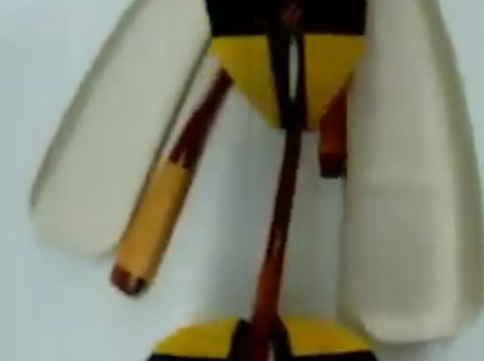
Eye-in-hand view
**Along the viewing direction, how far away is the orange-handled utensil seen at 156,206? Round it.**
~5 inches

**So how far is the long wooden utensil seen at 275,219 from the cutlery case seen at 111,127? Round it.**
~3 inches

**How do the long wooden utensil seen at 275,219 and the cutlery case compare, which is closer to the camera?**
the long wooden utensil

